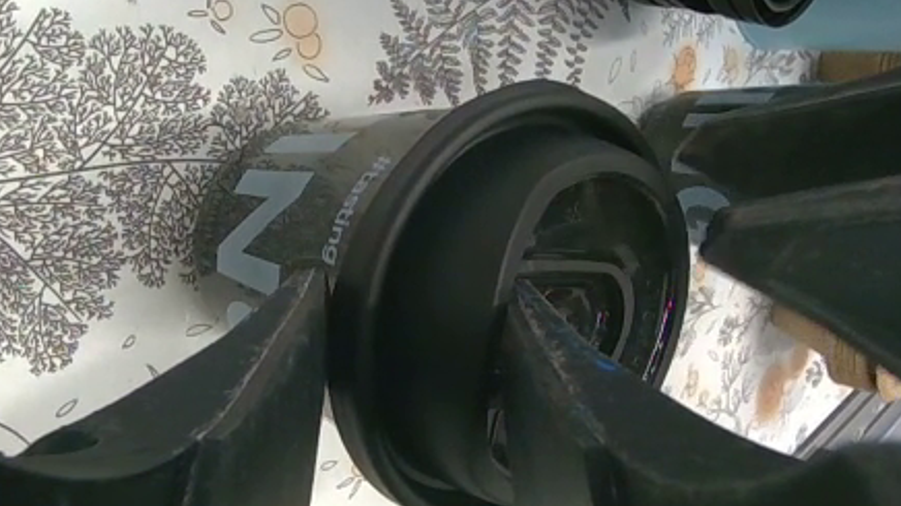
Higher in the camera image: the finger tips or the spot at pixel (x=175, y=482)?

the finger tips

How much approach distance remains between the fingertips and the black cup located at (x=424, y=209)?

0.006 meters

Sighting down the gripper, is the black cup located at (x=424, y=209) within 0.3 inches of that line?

no

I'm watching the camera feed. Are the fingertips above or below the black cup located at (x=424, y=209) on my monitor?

below

